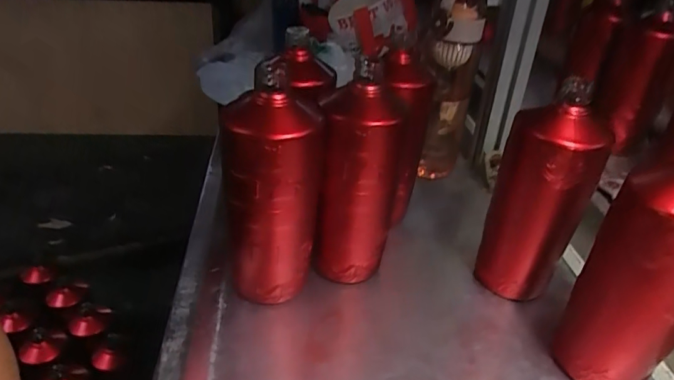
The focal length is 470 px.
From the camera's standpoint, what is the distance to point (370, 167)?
40.8 centimetres

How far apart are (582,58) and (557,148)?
0.53m

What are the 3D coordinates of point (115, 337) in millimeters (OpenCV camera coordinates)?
(-420, 280, 898)

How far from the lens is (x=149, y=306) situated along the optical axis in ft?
4.27

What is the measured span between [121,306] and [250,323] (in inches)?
40.91

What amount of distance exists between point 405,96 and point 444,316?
227 millimetres

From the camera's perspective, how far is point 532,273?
474mm

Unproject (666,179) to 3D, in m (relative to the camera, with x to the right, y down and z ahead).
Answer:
(0.235, -0.007, 0.338)

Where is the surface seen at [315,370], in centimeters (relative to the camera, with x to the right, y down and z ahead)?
(-1.8, 14.9, 39.2)

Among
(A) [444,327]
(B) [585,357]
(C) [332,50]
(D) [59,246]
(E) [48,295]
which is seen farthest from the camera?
(D) [59,246]

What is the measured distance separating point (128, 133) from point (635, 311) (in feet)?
5.41

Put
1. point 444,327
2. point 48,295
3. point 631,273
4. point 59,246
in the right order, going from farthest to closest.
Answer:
point 59,246, point 48,295, point 444,327, point 631,273

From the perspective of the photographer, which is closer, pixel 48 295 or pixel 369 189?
pixel 369 189

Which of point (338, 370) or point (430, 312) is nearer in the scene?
point (338, 370)

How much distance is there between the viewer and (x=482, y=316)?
453mm

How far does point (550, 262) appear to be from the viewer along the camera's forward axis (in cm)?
47.1

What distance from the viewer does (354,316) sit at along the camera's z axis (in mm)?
445

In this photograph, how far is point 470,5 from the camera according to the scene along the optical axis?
65.6 cm

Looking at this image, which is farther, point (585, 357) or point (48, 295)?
point (48, 295)

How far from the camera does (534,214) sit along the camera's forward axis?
0.45 metres

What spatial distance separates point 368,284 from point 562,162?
21.6 cm

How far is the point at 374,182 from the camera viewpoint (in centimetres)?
41.6

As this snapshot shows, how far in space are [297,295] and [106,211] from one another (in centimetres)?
129.4
